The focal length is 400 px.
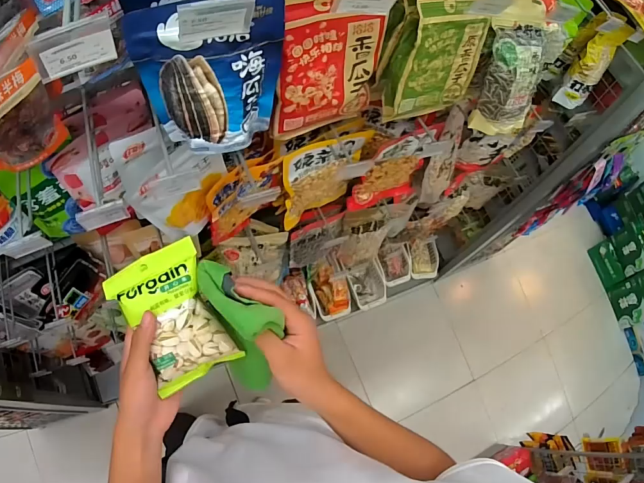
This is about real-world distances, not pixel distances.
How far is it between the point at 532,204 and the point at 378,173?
0.66 metres

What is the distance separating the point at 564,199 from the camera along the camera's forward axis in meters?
1.00

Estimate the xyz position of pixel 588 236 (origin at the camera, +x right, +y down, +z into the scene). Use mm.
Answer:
(1647, -69, 2033)

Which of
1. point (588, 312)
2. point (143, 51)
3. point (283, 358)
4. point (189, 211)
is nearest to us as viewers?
point (143, 51)

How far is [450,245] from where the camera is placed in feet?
5.55

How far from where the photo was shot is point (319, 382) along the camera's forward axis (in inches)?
15.17

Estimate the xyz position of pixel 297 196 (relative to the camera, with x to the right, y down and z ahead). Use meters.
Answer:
(-0.044, -0.082, 0.723)

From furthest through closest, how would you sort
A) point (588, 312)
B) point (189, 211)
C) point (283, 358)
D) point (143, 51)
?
point (588, 312)
point (189, 211)
point (283, 358)
point (143, 51)

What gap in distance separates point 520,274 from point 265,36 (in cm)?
198.1

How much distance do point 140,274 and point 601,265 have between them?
2351 millimetres

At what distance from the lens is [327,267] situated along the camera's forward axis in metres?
1.43

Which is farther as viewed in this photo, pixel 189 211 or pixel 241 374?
pixel 189 211

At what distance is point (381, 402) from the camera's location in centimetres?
149.5

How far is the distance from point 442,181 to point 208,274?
67.4 centimetres

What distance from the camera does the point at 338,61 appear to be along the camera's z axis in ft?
1.41

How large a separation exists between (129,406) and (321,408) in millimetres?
200

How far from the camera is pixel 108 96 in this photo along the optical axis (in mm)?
529

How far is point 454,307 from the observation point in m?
1.74

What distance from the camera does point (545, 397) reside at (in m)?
1.64

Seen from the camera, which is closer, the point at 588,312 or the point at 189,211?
the point at 189,211

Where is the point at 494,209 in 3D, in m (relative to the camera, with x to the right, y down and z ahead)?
(0.648, -0.130, 1.378)

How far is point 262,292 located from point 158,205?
9.87 inches
